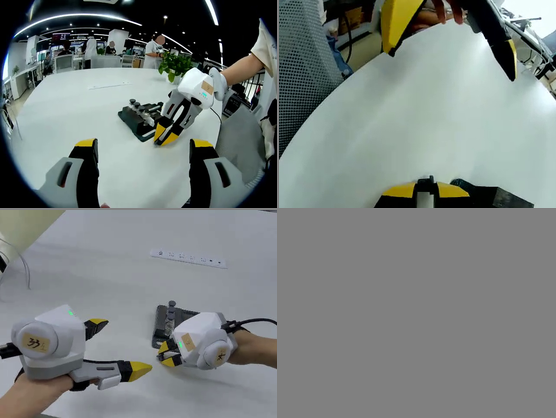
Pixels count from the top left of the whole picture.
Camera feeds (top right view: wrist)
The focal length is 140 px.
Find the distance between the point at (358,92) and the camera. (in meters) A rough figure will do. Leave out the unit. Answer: 0.16
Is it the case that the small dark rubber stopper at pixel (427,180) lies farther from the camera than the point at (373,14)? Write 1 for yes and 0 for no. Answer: 0
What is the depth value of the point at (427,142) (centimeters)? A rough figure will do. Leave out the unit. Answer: 15
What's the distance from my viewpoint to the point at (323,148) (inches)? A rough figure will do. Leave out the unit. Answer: 5
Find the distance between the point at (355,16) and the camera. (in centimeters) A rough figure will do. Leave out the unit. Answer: 115
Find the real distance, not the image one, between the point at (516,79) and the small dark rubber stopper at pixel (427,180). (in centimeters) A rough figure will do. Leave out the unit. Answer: 36
